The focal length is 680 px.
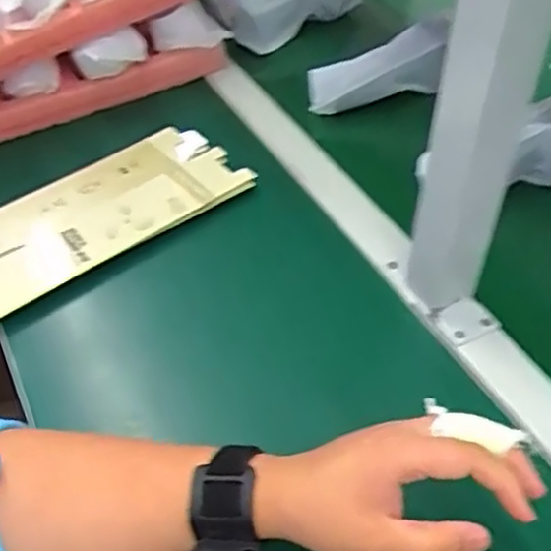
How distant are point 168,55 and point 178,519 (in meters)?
0.543

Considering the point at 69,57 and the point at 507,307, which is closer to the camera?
the point at 507,307

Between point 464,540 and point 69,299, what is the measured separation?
36.5 centimetres

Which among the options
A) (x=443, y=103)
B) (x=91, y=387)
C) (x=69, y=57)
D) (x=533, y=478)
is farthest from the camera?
(x=69, y=57)

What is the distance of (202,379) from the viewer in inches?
24.35

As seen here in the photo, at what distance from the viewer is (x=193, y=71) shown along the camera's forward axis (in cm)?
76.0

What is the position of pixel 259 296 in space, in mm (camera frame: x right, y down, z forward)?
(-15, 20, 604)

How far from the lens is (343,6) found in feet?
2.796

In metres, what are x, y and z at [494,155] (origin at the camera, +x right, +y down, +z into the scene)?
(0.138, -0.075, 0.446)

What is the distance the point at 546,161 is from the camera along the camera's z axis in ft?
2.033

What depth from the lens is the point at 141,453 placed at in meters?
0.380

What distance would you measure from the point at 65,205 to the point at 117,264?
0.081 metres

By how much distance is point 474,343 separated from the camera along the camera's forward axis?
0.514 meters

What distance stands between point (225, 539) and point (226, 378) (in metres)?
0.270

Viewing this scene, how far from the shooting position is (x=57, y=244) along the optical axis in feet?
1.899

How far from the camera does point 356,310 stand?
1.989ft

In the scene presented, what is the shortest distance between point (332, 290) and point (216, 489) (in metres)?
0.284

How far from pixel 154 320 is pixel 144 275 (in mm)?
43

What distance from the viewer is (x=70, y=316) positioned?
1.848 ft

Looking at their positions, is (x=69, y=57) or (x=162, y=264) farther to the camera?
(x=69, y=57)

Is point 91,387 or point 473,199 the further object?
point 91,387

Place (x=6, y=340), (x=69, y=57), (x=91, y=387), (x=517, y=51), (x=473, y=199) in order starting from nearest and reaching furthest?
(x=517, y=51) → (x=473, y=199) → (x=6, y=340) → (x=91, y=387) → (x=69, y=57)

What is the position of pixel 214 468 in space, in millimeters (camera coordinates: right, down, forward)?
(-33, 105, 360)
